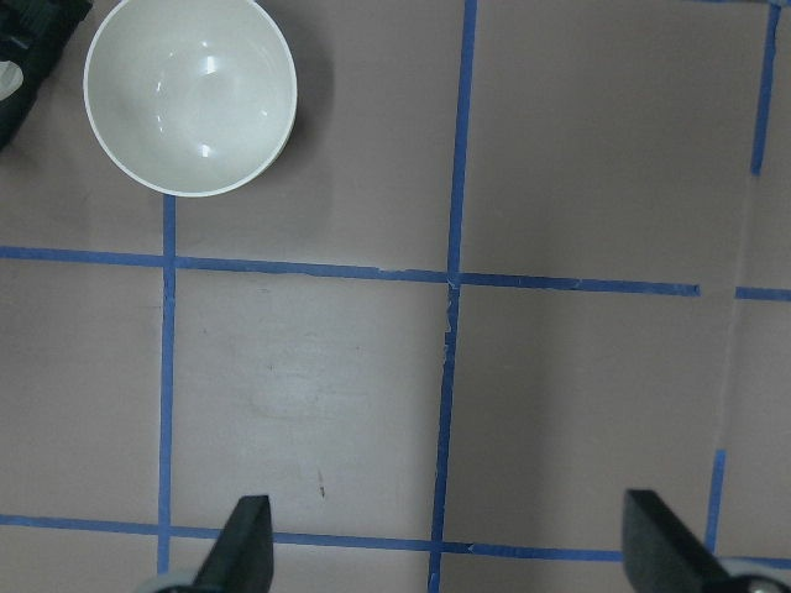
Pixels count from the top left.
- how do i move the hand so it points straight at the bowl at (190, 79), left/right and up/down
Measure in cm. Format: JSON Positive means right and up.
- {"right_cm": -18.4, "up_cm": 20.0}
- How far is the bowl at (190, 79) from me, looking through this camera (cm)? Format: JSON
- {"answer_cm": 46.7}
